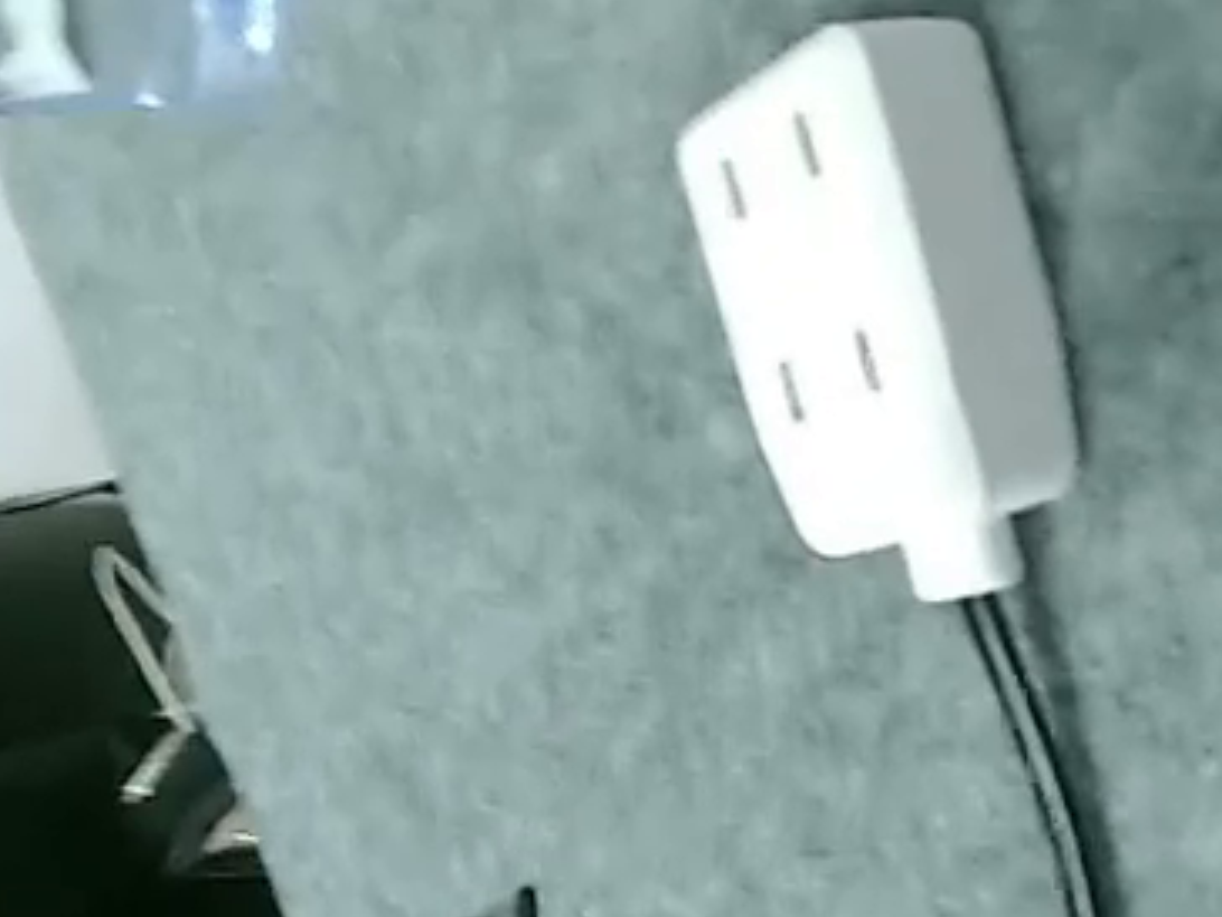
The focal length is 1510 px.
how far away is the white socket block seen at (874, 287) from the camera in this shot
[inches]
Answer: Roughly 5.9 inches from the viewpoint.
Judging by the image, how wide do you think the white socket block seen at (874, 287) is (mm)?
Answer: I'd put it at 34 millimetres.
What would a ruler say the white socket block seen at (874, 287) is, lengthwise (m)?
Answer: My estimate is 0.058 metres.
